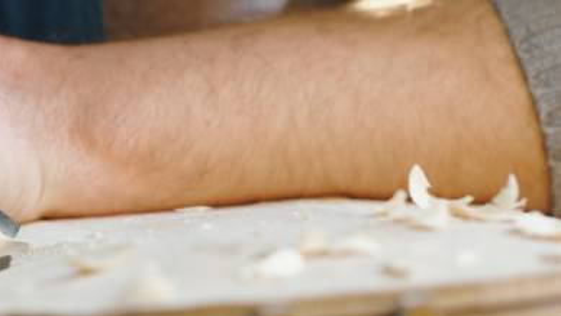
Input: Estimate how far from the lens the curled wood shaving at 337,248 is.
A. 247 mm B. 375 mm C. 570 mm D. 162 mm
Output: B. 375 mm
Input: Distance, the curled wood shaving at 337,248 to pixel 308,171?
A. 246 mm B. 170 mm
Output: B. 170 mm
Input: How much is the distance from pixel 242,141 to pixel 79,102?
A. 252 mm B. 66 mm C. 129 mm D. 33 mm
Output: B. 66 mm
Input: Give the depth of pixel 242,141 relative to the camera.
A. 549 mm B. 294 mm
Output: A. 549 mm
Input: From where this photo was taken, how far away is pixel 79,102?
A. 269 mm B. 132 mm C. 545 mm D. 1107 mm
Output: C. 545 mm
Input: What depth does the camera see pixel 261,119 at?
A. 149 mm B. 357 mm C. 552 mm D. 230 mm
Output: C. 552 mm
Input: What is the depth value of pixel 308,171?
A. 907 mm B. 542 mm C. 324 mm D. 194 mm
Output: B. 542 mm
